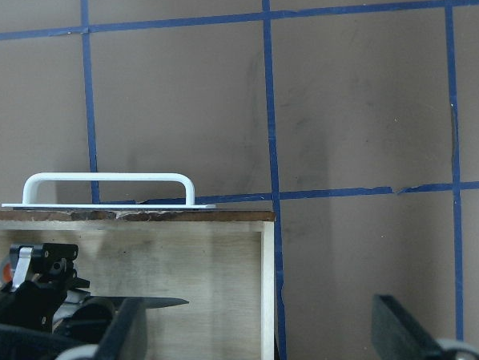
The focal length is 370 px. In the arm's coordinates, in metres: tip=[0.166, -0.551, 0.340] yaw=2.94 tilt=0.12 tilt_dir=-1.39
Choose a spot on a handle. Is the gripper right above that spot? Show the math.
Handle: at (31, 185)
Where the gripper would land: (251, 233)
Gap right in the image ≈ -0.216 m
Gap up in the image ≈ 0.048 m
Image right, in the arm's axes = (cos(yaw), sin(yaw)) = (cos(2.94), sin(2.94)) = (-0.980, 0.200)
Image up, in the arm's axes = (-sin(yaw), cos(yaw)) = (-0.200, -0.980)
Move = gap right · image right + gap up · image up = -0.216 · (-0.980, 0.200) + 0.048 · (-0.200, -0.980) = (0.202, -0.090) m
Target = tip + move = (0.166, -0.551) + (0.202, -0.090) = (0.368, -0.641) m
Distance to move = √(0.202² + (-0.090)²) = 0.221 m
Lined up (within 0.02 m)? 0.221 ≥ 0.02, so no
